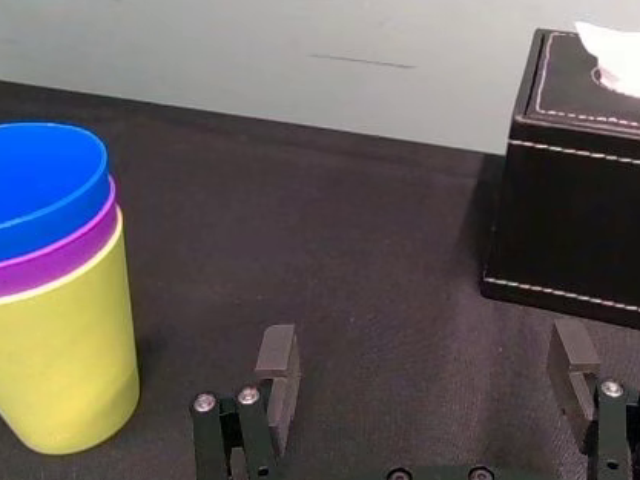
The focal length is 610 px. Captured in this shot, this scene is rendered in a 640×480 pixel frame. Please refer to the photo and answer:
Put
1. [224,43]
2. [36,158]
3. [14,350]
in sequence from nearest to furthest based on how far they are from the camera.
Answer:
[14,350]
[36,158]
[224,43]

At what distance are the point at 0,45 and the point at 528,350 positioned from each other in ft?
2.791

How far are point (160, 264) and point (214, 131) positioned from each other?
14.6cm

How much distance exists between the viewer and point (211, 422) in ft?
0.524

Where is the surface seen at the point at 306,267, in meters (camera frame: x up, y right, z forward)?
(-0.014, -0.006, 0.311)

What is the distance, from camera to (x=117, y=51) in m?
0.790

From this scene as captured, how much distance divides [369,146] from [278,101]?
14.11 inches

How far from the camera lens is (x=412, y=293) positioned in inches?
11.50

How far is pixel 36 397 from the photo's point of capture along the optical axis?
0.202m

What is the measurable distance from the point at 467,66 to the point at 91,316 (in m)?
0.534

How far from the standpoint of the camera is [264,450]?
0.494 feet

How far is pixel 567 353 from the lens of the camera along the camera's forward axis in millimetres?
162

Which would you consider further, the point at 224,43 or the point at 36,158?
the point at 224,43

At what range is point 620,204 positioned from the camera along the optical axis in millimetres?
234

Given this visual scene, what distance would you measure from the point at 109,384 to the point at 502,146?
551 mm

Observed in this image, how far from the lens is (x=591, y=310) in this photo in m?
0.269

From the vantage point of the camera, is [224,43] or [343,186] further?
[224,43]

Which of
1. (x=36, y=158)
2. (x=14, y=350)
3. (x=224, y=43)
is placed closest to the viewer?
(x=14, y=350)

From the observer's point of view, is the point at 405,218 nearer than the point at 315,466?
No

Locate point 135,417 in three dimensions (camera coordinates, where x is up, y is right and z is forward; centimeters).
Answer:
(-6.8, -6.9, 24.0)

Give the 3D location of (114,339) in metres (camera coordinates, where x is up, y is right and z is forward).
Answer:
(-0.033, -0.068, 0.210)

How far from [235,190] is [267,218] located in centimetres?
3.7

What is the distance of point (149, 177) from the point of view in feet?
1.264
